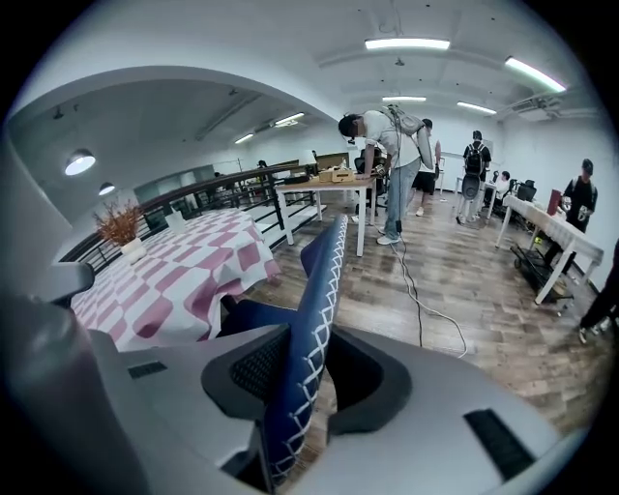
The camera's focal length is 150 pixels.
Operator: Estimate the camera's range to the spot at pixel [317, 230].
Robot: 2198 mm.
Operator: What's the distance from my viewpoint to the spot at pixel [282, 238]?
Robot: 1986 mm.
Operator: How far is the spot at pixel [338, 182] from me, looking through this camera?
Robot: 1177 mm.
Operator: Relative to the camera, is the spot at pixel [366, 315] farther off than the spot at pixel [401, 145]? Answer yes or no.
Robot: No.
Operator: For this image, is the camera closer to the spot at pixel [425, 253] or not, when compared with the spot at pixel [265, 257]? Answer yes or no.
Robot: No.
